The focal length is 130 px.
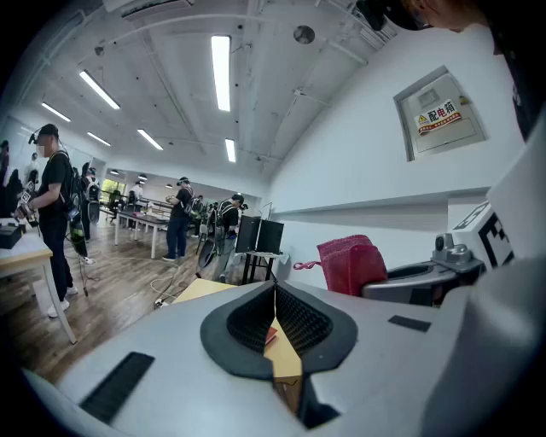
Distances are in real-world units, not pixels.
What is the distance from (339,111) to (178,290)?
324.7 centimetres

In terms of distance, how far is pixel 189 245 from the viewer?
11.912 feet

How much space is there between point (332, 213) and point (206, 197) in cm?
502.4

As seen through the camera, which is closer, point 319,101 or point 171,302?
point 171,302

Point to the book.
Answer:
(270,335)

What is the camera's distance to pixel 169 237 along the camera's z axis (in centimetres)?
217.0

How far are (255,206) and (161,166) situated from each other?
4.364 m

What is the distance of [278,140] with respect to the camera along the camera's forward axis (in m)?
2.933

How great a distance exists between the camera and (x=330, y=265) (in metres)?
0.156

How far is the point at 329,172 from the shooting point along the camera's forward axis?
1314 millimetres

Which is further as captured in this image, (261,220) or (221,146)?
(221,146)

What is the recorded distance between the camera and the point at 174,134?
3.349 metres

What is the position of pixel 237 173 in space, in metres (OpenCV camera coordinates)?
(-1.477, -1.786, 4.962)

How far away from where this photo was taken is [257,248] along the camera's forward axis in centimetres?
188.6

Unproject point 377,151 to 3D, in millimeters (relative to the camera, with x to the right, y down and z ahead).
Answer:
(752, -483, 728)

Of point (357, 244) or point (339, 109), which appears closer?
point (357, 244)

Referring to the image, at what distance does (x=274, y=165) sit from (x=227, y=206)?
2956mm

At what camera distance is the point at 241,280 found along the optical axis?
92.27 inches
